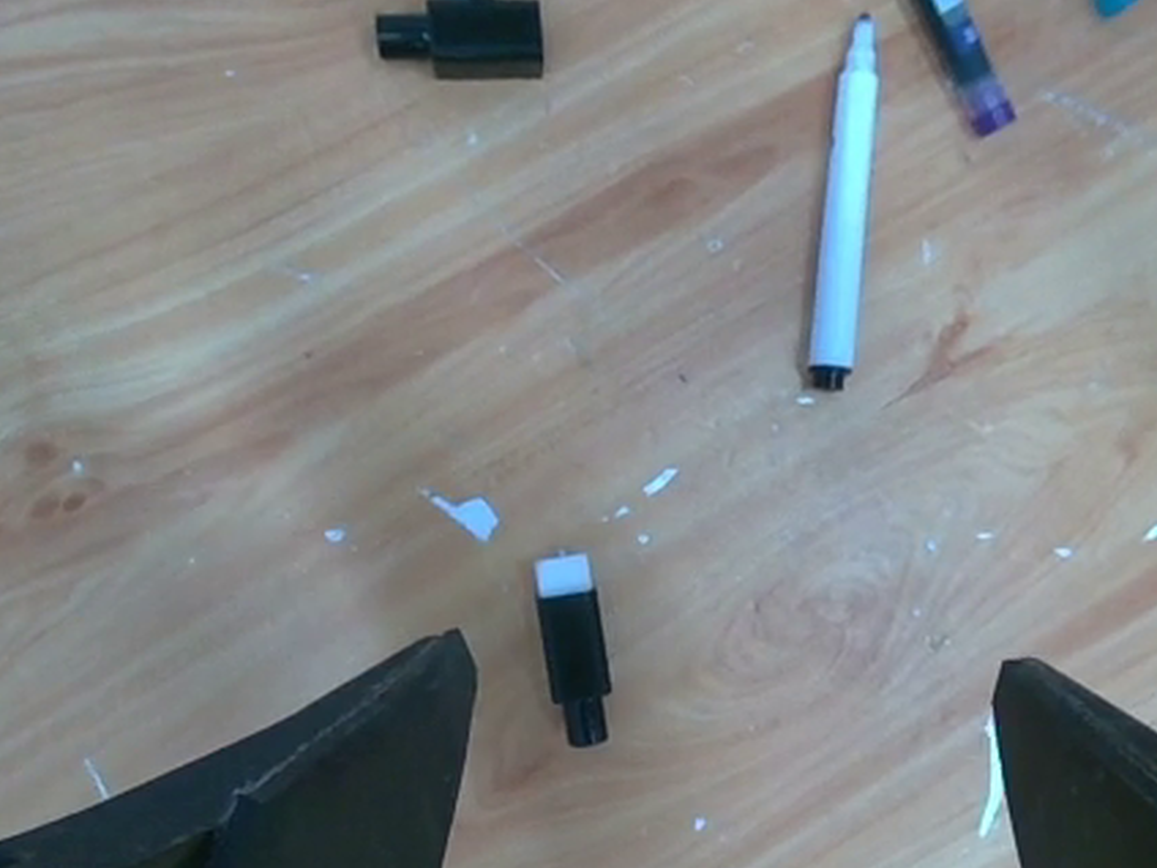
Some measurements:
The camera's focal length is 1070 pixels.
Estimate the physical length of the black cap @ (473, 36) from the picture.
33 mm

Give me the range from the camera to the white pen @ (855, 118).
237 mm

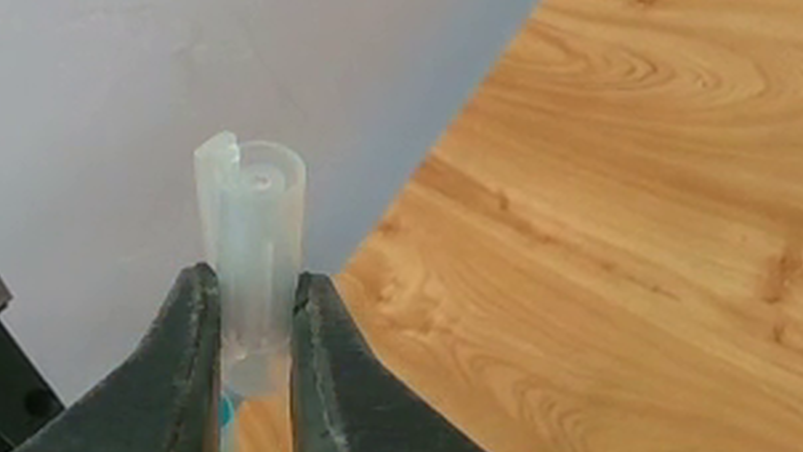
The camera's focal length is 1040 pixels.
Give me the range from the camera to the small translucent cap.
130 mm

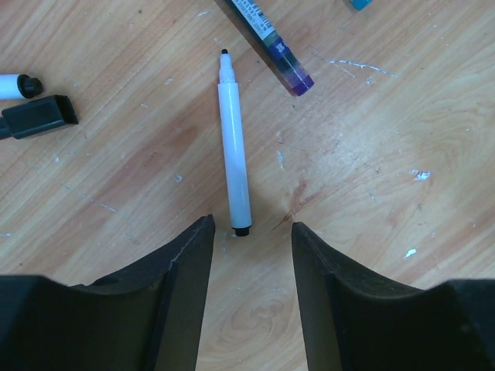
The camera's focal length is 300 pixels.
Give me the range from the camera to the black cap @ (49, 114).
124 mm

